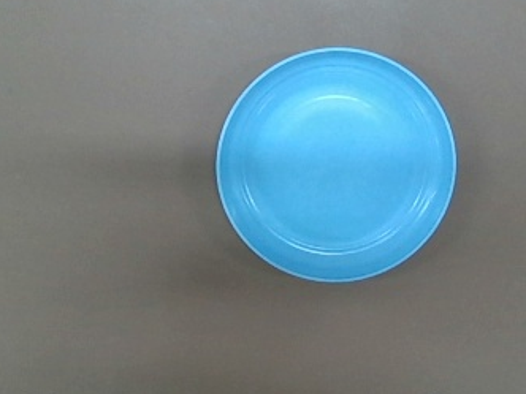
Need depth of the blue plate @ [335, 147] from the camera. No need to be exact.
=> 520 mm
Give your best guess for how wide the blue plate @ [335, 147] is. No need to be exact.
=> 196 mm
